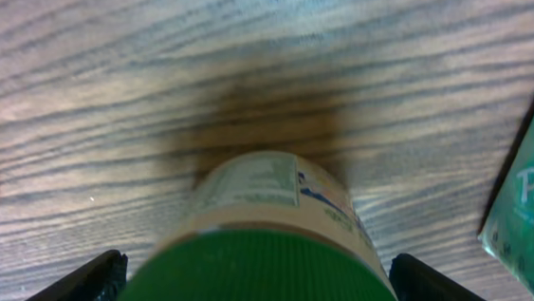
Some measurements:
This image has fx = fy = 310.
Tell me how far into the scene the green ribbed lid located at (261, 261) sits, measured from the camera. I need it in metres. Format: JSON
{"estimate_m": 0.061}

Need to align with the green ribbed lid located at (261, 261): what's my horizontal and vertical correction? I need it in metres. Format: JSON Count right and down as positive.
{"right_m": -0.001, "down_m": -0.026}

